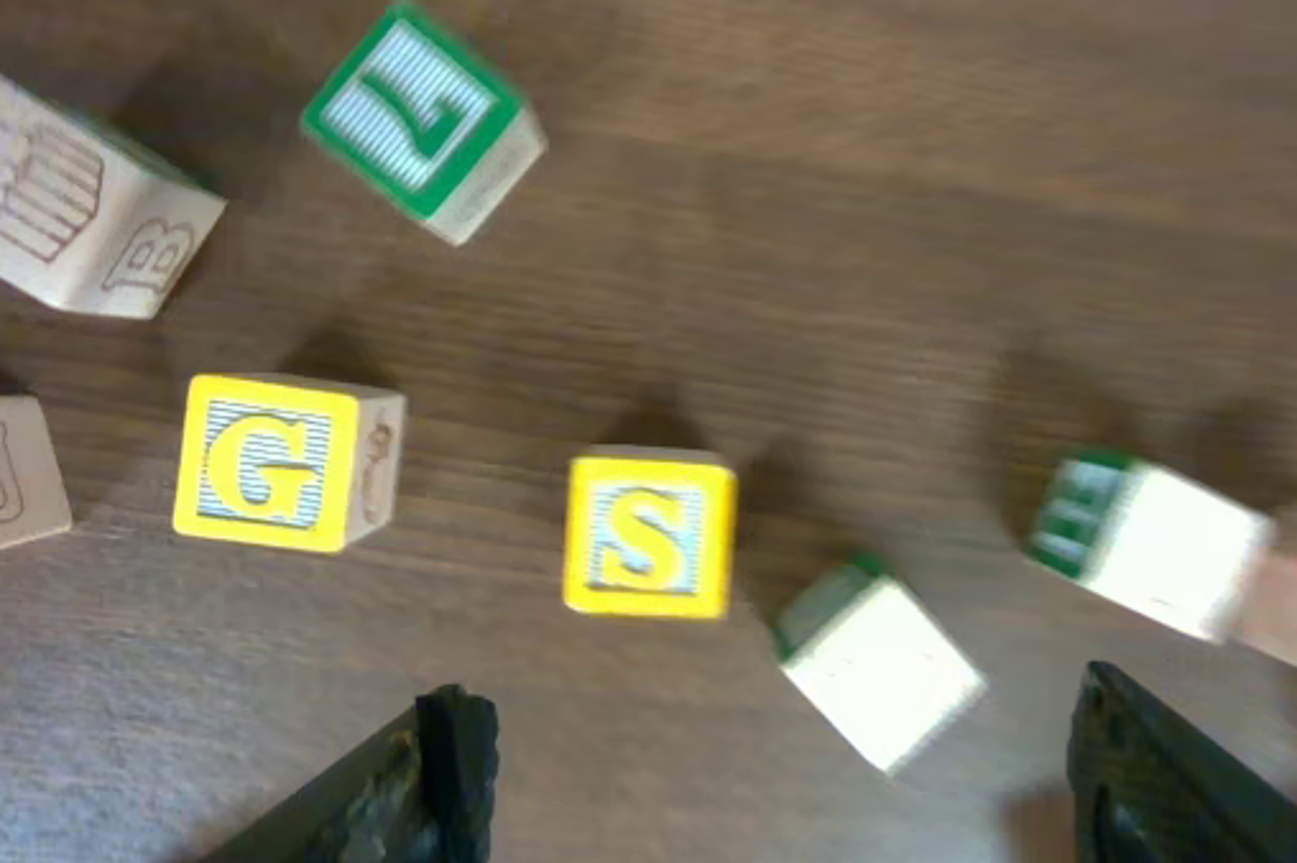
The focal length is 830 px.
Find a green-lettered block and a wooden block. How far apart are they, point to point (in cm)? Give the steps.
Green-lettered block: pixel (1142, 534), depth ~ 19.1 cm
Wooden block: pixel (289, 445), depth ~ 16.3 cm
Gap across the image ~ 18.3 cm
Depth gap = 19.1 - 16.3 = 2.8 cm
Total distance = sqrt(gap across the image**2 + depth gap**2) = sqrt(18.3**2 + 2.8**2) = 18.5 cm
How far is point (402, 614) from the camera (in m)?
0.20
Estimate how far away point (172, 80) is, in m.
0.19
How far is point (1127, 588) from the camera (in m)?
0.19
